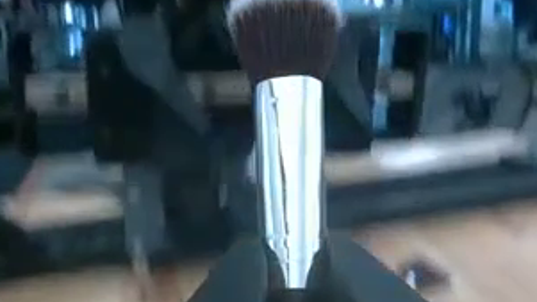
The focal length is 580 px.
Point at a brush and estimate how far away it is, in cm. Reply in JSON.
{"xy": [282, 13], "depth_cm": 10.8}
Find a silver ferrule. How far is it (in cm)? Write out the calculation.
Location: (286, 97)
Edge pixels: (287, 77), (294, 288)
Span in pixels = √((294 − 287)² + (288 − 77)²) = 211 px
True span ≈ 3.8 cm
Distance from the camera = focal length × true span / span in pixels = 580 × 3.8 / 211 = 10.4 cm
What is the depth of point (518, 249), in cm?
45.6
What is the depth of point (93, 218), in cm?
51.9
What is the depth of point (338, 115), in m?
0.20
